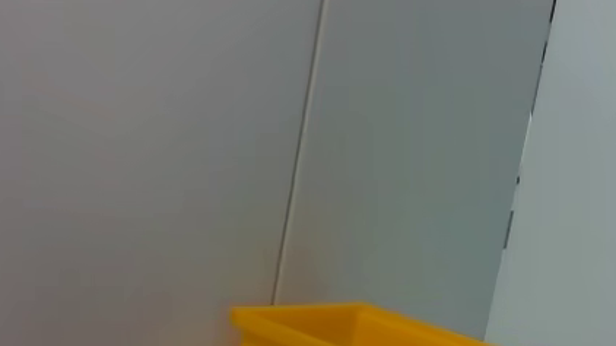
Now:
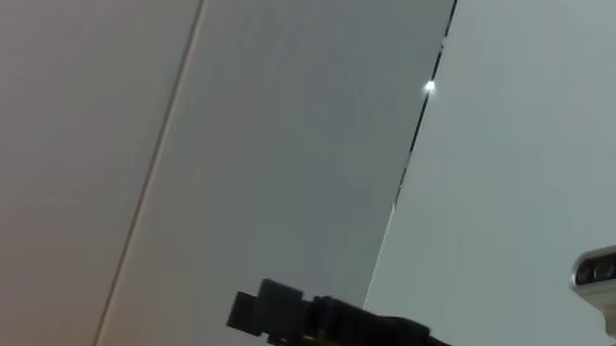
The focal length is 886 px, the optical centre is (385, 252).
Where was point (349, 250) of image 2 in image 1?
[496, 141]
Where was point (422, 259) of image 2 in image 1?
[570, 141]
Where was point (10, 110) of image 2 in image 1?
[185, 61]
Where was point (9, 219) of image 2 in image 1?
[197, 160]
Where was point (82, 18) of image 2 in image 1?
out of view
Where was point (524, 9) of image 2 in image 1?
out of view
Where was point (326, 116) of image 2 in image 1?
[462, 12]
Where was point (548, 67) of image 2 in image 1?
out of view
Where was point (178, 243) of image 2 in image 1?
[340, 159]
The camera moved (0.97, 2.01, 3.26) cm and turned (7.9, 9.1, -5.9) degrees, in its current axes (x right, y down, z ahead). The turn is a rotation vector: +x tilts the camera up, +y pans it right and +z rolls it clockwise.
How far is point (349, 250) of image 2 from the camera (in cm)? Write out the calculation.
Match in image 1: (496, 141)
Lens distortion: small
Without the rotation = (496, 141) rotated by (-7.9, -9.1, 5.9) degrees = (359, 269)
Parallax in y = 269 − 250 = 19 px
Pixels from centre = 269 − 252 = 17 px
Depth = (focal length × move down − pixels from centre × move ahead) / parallax = (886 × 2.01 − 17 × 3.26) / 19 = (1780.86 − 55.42) / 19 = 1725.44 / 19 = 90.8 cm
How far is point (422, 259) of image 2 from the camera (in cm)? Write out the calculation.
Match in image 1: (570, 141)
Lens distortion: small
Without the rotation = (570, 141) rotated by (-7.9, -9.1, 5.9) degrees = (430, 277)
Parallax in y = 277 − 259 = 18 px
Pixels from centre = 277 − 252 = 25 px
Depth = (focal length × move down − pixels from centre × move ahead) / parallax = (886 × 2.01 − 25 × 3.26) / 18 = (1780.86 − 81.5) / 18 = 1699.36 / 18 = 94.4 cm
